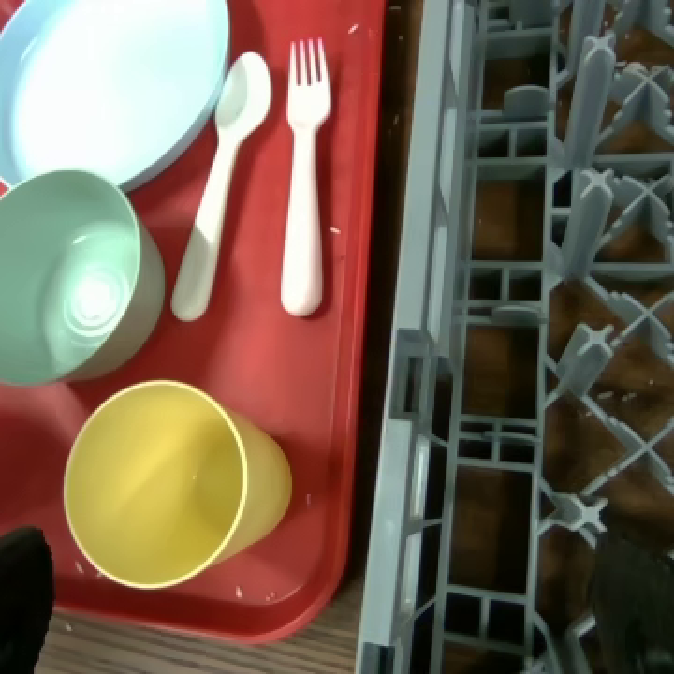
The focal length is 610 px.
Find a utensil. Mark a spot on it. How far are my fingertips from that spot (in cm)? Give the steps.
Where the fingertips would meet: at (318, 557), depth ≈ 9.5 cm
Utensil: at (244, 102), depth ≈ 34.6 cm
Ahead = object depth − fingertip depth = 34.6 − 9.5 = 25.1 cm
Right of the fingertips ≈ -4.3 cm
Down from the fingertips ≈ -16.8 cm
Distance = √(ahead² + right² + down²) = √(25.1² + (-4.3)² + (-16.8)²) = 30.5 cm
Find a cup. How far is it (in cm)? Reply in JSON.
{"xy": [178, 478], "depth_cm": 29.3}
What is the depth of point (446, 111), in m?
0.227
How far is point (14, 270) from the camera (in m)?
0.344
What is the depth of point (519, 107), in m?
0.286
